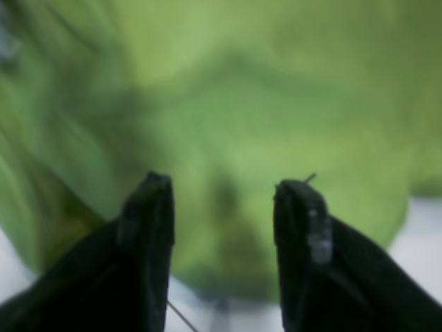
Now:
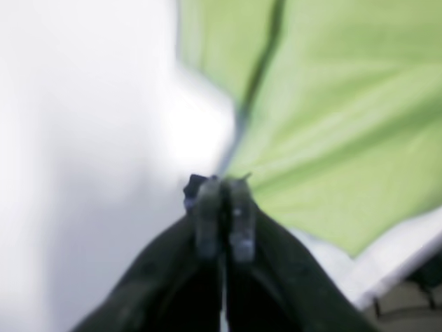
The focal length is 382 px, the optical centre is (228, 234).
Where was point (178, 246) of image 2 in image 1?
on the gripper
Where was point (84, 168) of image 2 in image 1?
out of view
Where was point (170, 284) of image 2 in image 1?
on the gripper
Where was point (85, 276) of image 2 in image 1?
out of view
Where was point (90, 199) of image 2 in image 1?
out of view
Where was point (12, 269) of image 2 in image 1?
out of view
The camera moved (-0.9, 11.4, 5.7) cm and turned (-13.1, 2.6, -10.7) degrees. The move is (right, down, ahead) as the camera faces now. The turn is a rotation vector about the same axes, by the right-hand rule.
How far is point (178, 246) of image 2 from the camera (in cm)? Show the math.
Match in image 1: it moves with the camera, so can't triangulate
Estimated depth ≈ 8.8 cm
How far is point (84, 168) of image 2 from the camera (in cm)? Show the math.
Match in image 1: out of view, so can't triangulate
Estimated depth ≈ 14.9 cm
